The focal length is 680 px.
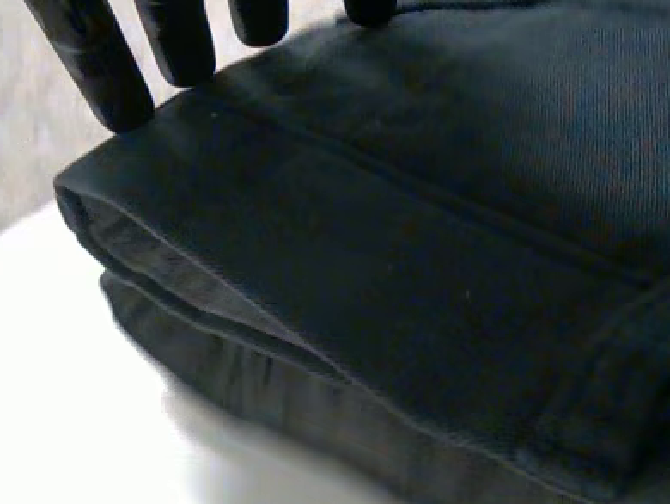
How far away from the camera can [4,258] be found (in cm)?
47.9

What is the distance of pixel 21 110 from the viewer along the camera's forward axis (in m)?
0.580

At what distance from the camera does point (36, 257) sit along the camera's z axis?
443 mm

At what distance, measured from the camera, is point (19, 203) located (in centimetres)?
58.7

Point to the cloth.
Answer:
[442,258]
